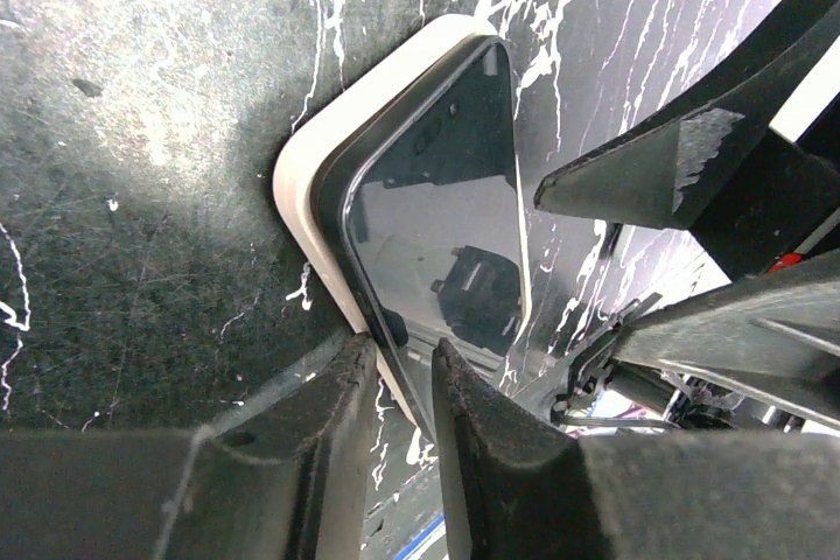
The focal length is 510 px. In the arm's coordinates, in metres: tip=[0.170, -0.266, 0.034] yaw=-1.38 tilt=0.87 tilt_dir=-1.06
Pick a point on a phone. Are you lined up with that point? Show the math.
Phone: pixel (410, 197)
Spot straight below the gripper: (401, 344)
Gap right in the image ~ 0.002 m
Gap up in the image ~ 0.047 m
Image right, in the arm's axes = (cos(yaw), sin(yaw)) = (cos(-1.38), sin(-1.38)) = (0.190, -0.982)
Image up, in the arm's axes = (-sin(yaw), cos(yaw)) = (0.982, 0.190)
Move = gap right * image right + gap up * image up = 0.002 * (0.190, -0.982) + 0.047 * (0.982, 0.190) = (0.047, 0.007) m
Target = tip + move = (0.170, -0.266) + (0.047, 0.007) = (0.217, -0.259) m
Distance to move = sqrt(0.047**2 + 0.007**2) = 0.048 m
Lined up (within 0.02 m)? 0.048 >= 0.02, so no
